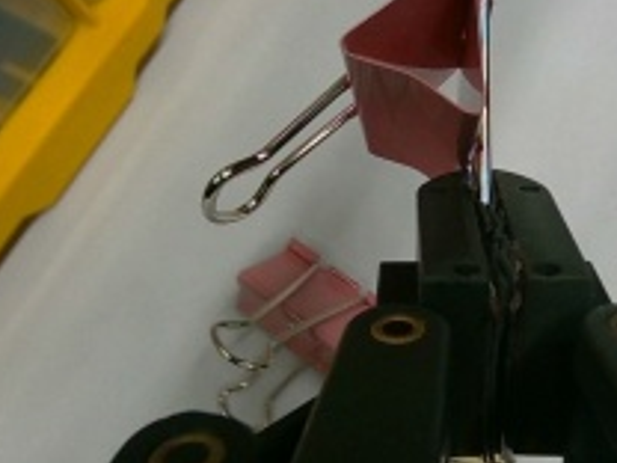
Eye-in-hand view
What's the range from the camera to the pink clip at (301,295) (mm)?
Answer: The pink clip at (301,295) sits about 194 millimetres away.
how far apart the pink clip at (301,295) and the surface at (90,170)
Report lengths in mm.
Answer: Approximately 97 millimetres.
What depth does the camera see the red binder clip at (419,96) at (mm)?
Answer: That's 95 millimetres.
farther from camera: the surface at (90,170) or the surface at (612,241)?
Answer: Probably the surface at (90,170).
